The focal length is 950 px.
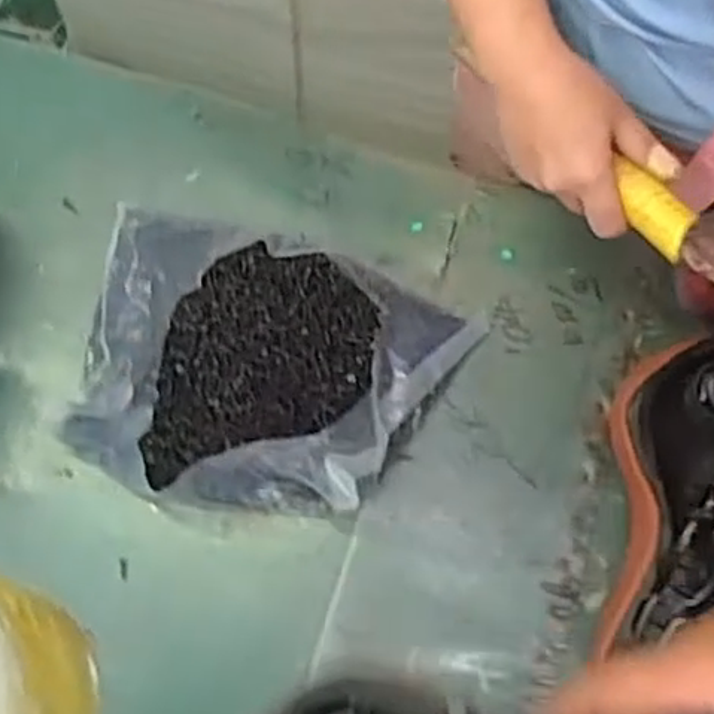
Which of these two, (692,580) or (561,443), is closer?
(692,580)

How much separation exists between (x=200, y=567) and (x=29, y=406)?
178 mm

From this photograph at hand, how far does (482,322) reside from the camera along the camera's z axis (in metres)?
0.72

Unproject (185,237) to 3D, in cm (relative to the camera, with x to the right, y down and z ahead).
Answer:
(-13.3, -9.3, 73.1)

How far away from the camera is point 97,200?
2.487ft

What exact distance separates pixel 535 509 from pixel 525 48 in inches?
12.33

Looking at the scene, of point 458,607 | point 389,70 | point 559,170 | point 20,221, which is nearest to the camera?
point 559,170

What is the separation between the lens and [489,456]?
0.69m

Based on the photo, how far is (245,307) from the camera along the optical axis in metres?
0.70

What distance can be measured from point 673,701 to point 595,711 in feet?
0.11

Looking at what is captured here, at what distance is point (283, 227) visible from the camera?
29.27 inches

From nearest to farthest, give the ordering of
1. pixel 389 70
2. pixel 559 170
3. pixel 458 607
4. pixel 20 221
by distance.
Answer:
pixel 559 170, pixel 458 607, pixel 20 221, pixel 389 70

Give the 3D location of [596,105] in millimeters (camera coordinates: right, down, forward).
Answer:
(148, -156, 592)

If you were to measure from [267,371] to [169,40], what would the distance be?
35.03 inches

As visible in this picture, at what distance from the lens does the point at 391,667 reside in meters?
0.65

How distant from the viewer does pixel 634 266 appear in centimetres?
74.1

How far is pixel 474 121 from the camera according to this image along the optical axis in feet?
2.80

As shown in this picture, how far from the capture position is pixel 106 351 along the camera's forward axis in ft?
2.27

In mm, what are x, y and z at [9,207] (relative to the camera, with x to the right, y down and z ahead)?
(-278, -119, 749)

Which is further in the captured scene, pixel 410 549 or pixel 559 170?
pixel 410 549

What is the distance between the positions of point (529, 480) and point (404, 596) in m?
0.12

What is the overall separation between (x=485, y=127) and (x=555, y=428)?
0.30 m

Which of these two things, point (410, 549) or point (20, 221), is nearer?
point (410, 549)
